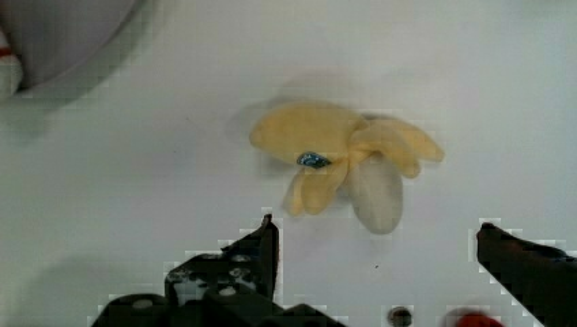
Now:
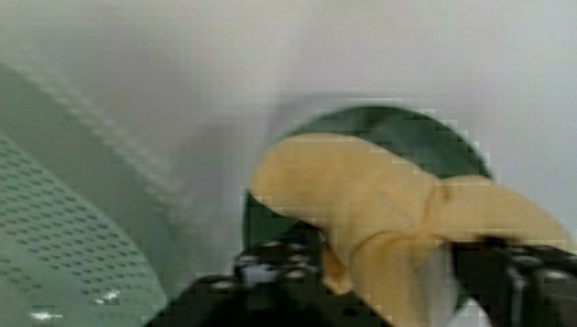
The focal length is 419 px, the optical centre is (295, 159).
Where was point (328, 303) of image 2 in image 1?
on the gripper
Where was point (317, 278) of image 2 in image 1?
on the gripper
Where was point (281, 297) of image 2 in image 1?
on the gripper
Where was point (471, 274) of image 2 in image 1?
on the gripper
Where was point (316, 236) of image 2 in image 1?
on the gripper
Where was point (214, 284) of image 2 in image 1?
on the gripper
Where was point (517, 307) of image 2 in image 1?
on the gripper
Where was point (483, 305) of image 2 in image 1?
on the gripper
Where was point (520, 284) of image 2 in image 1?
on the gripper
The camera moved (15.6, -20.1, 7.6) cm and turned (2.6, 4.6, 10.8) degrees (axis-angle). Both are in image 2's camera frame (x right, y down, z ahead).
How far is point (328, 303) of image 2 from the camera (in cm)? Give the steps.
In image 1: it moves with the camera, so can't triangulate
Estimated depth: about 8.8 cm
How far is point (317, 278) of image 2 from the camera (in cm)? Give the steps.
In image 1: it moves with the camera, so can't triangulate
Estimated depth: about 11.1 cm
